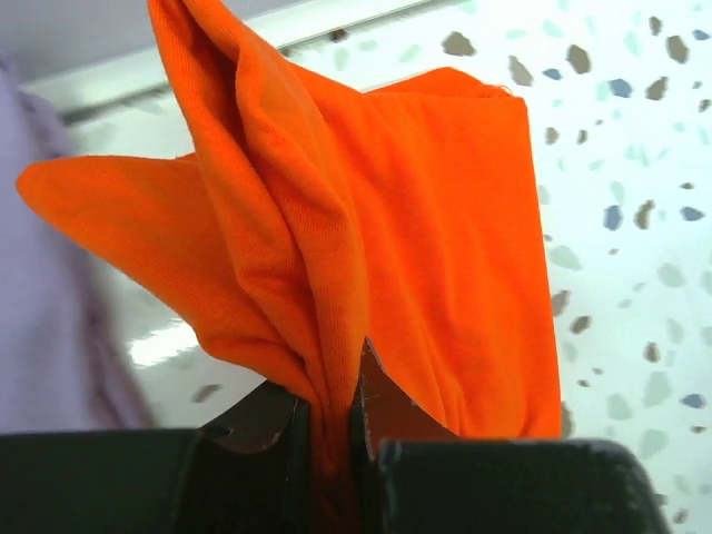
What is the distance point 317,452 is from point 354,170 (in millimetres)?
141

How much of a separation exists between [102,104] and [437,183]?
0.176m

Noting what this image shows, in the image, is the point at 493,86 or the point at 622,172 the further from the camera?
the point at 622,172

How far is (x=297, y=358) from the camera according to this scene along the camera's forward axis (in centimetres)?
10.0

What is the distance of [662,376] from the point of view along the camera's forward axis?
26.6 centimetres

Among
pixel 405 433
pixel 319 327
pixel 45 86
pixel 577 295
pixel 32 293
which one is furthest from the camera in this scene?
pixel 577 295

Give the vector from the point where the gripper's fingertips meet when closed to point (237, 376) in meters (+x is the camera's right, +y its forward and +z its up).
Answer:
(-0.057, 0.077, -0.031)

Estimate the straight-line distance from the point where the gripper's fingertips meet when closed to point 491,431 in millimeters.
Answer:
110

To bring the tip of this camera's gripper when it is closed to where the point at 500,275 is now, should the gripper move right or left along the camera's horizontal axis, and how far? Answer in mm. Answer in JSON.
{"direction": "right", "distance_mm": 79}

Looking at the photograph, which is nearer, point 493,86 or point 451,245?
point 451,245

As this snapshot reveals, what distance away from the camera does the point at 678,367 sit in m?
0.268

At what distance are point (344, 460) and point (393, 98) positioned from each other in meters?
0.179

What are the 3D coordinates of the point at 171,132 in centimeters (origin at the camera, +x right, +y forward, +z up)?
(-9.9, 22.3, 7.1)

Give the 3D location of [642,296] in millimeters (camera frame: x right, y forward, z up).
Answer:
(172, 265, -16)

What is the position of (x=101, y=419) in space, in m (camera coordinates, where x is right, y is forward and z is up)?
(-0.121, 0.199, -0.069)

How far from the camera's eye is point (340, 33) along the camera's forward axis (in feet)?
0.791

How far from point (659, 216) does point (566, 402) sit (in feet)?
0.426

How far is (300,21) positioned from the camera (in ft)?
0.783

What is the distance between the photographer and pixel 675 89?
0.894 ft

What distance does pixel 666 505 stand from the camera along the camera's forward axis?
1.20 inches

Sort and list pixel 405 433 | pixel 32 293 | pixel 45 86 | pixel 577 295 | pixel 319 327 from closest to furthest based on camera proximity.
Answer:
1. pixel 405 433
2. pixel 319 327
3. pixel 32 293
4. pixel 45 86
5. pixel 577 295

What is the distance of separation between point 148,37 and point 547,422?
0.954ft

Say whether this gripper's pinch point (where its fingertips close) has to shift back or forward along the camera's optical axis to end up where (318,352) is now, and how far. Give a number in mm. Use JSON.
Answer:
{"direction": "back", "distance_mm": 52}

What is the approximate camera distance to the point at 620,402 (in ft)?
0.856

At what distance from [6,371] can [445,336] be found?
200mm

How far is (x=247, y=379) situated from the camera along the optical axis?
0.227 meters

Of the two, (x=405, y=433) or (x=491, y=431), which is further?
(x=491, y=431)
